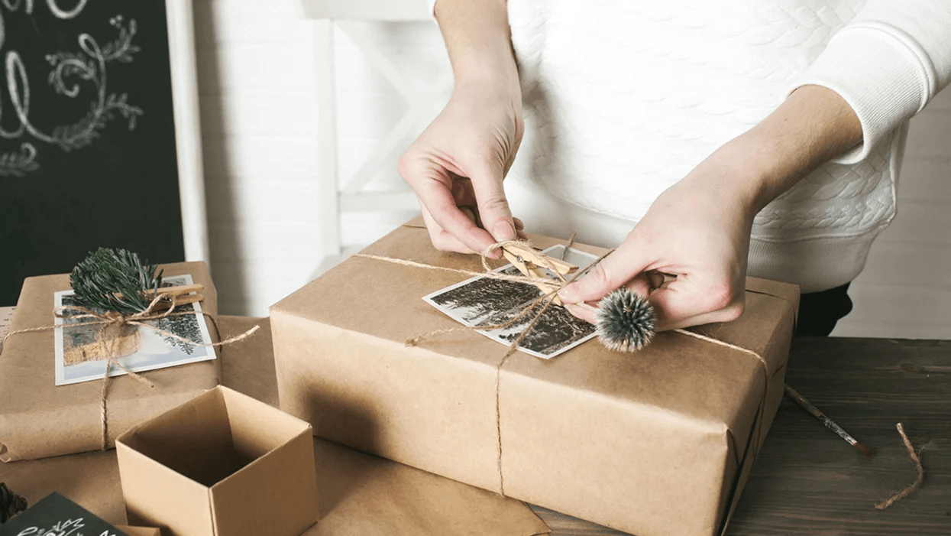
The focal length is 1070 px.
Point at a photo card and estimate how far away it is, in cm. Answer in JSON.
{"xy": [511, 303], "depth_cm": 81.8}
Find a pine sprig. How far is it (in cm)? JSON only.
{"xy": [115, 280], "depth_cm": 87.4}
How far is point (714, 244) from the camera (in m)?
0.740
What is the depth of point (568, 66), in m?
0.994
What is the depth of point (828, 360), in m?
0.950
